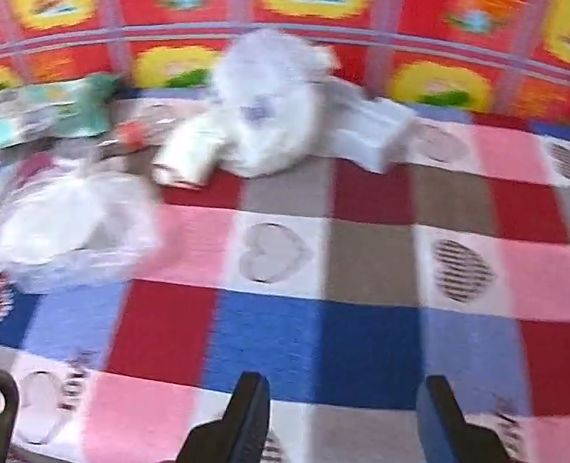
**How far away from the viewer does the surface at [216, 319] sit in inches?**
12.1

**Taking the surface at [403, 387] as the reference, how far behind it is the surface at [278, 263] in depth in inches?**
2.7

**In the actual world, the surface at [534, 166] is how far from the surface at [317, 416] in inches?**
12.6

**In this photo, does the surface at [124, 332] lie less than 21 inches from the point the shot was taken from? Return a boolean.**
True

